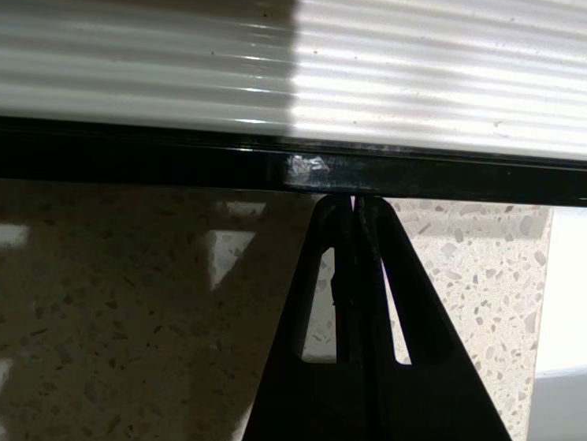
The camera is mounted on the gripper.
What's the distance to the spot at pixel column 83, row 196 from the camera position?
Roughly 14.7 cm.

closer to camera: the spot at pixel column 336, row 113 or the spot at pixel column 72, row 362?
The spot at pixel column 336, row 113.

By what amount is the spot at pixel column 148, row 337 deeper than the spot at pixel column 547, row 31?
Roughly 5.3 cm.

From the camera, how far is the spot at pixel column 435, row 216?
Roughly 17.6 cm.

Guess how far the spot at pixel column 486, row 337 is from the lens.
Roughly 18.6 cm.

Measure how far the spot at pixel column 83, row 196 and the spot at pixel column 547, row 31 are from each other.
Roughly 12.4 cm.

